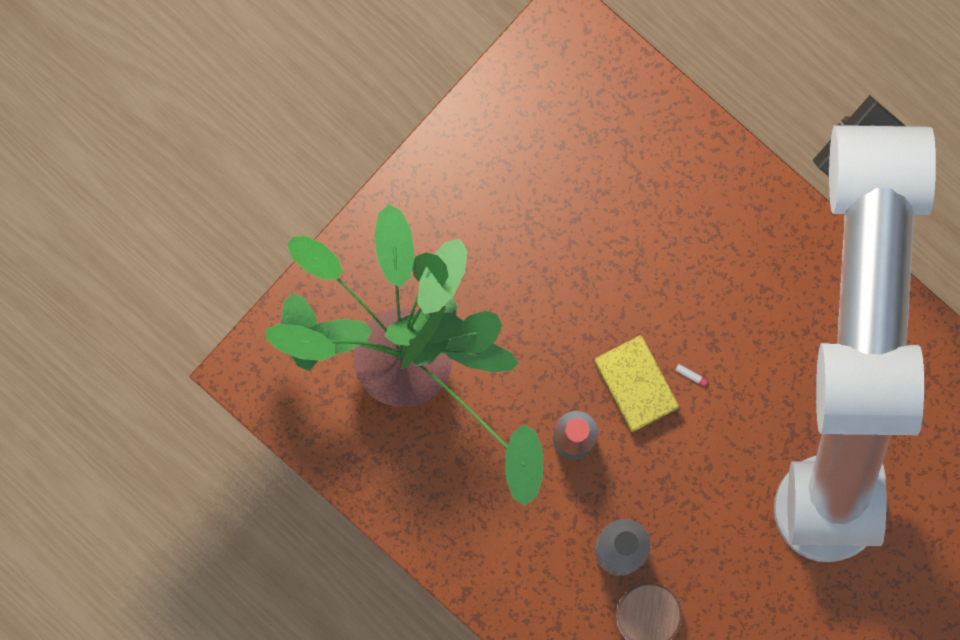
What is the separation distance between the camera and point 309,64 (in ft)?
17.285

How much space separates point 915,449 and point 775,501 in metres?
0.199

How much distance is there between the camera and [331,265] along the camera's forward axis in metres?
4.213

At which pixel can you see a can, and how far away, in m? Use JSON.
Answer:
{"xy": [649, 613], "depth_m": 4.532}

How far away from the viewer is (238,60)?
5.269m

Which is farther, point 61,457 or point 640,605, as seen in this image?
point 61,457

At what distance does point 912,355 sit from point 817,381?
0.425 feet

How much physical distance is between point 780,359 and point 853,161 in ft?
1.751

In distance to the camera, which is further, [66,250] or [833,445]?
[66,250]

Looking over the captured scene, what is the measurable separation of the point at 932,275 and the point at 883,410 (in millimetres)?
1197

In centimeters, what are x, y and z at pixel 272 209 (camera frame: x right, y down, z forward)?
(-31.0, -16.5, 524.4)

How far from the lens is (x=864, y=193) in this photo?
4.137 metres

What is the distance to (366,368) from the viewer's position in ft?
14.717

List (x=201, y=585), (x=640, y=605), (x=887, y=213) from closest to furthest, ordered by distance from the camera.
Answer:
(x=887, y=213) → (x=640, y=605) → (x=201, y=585)

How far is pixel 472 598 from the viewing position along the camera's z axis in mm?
4568

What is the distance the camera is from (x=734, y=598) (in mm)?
4570

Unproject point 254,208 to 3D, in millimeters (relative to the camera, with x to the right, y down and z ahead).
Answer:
(-337, -167, 5244)

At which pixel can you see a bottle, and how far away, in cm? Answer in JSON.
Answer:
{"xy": [575, 435], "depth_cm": 444.7}

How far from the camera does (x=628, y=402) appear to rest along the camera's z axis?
4.560 m
